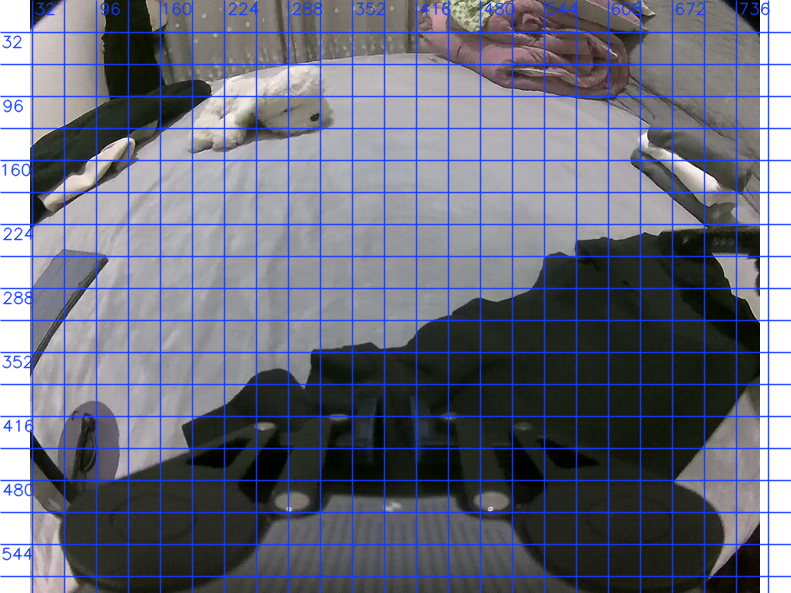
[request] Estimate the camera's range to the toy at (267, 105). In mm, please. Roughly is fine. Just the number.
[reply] 439
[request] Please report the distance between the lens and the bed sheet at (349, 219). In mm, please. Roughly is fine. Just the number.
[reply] 318
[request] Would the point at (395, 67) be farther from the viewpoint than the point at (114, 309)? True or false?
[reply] True.
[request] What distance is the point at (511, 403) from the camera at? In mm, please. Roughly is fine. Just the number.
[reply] 173
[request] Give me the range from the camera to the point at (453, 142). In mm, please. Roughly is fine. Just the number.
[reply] 447
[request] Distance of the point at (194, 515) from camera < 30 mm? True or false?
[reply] False.
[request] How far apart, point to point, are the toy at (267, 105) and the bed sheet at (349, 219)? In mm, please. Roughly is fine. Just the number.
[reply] 315
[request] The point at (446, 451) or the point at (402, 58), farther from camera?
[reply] point at (402, 58)
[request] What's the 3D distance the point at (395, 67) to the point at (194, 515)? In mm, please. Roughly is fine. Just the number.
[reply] 1222
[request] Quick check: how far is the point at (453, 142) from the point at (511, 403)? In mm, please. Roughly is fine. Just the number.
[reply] 413
